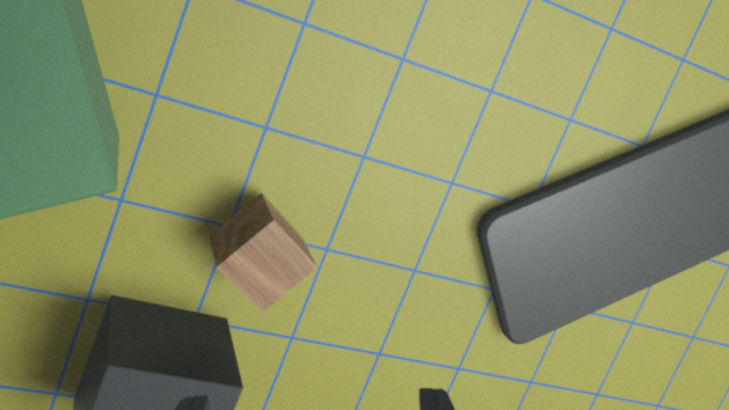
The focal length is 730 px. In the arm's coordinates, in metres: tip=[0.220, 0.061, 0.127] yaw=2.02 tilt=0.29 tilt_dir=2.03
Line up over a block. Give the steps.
Block: at (261, 253)
Spot straight below the gripper: (209, 116)
Gap right in the image ≈ 0.011 m
Gap up in the image ≈ -0.046 m
Image right, in the arm's axes = (cos(yaw), sin(yaw)) = (cos(2.02), sin(2.02)) = (-0.434, 0.901)
Image up, in the arm's axes = (-sin(yaw), cos(yaw)) = (-0.901, -0.434)
Move = gap right × image right + gap up × image up = 0.011 × (-0.434, 0.901) + (-0.046) × (-0.901, -0.434) = (0.037, 0.030) m
New position = tip + move = (0.220, 0.061) + (0.037, 0.030) = (0.257, 0.091) m
Distance to move = √(0.037² + 0.030²) = 0.048 m
Lined up before the move (within 0.02 m)? 0.048 ≥ 0.02, so no
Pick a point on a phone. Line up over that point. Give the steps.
Phone: at (626, 222)
Spot straight below the gripper: (209, 116)
Gap right in the image ≈ 0.184 m
Gap up in the image ≈ -0.073 m
Image right, in the arm's axes = (cos(yaw), sin(yaw)) = (cos(2.02), sin(2.02)) = (-0.434, 0.901)
Image up, in the arm's axes = (-sin(yaw), cos(yaw)) = (-0.901, -0.434)
Move = gap right × image right + gap up × image up = 0.184 × (-0.434, 0.901) + (-0.073) × (-0.901, -0.434) = (-0.014, 0.197) m
New position = tip + move = (0.220, 0.061) + (-0.014, 0.197) = (0.206, 0.258) m
Distance to move = √((-0.014)² + 0.197²) = 0.197 m
Lined up before the move (within 0.02 m)? 0.197 ≥ 0.02, so no
